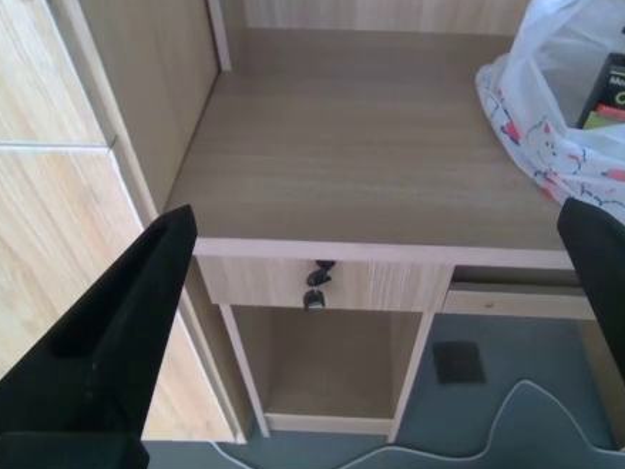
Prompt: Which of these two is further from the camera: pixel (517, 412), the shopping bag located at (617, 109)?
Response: Pixel (517, 412).

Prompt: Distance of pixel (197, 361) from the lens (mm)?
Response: 693 mm.

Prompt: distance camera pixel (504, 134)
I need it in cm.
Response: 55 cm.

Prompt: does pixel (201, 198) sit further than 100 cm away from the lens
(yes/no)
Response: No.

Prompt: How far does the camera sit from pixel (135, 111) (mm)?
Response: 431 mm.

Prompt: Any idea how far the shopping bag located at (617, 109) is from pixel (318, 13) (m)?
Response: 0.46 m.

